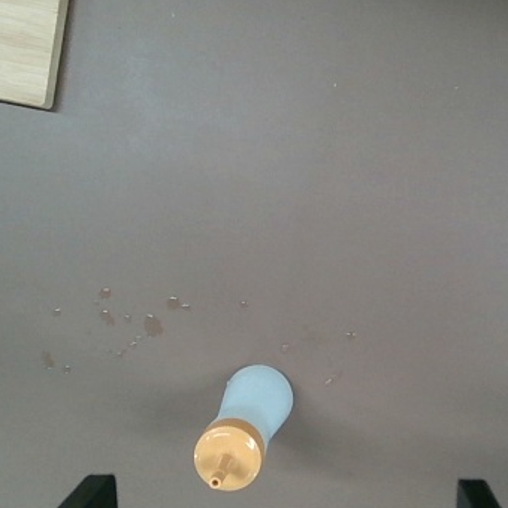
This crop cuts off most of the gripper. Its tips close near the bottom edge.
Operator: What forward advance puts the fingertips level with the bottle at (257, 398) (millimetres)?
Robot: 361 mm
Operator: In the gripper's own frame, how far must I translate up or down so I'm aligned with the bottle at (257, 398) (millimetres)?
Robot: Down by 91 mm
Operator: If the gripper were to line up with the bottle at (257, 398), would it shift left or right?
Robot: Left
